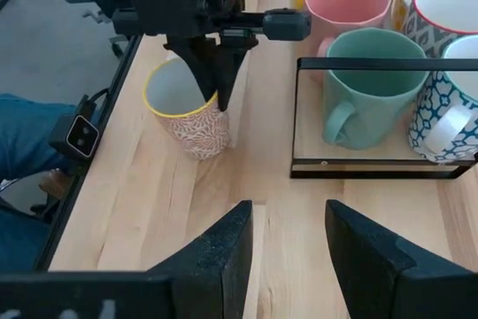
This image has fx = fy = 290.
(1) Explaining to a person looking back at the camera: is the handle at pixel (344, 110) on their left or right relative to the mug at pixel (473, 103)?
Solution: right
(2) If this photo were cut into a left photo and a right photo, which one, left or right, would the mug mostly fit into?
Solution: right
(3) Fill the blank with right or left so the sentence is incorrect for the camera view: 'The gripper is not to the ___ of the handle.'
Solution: left
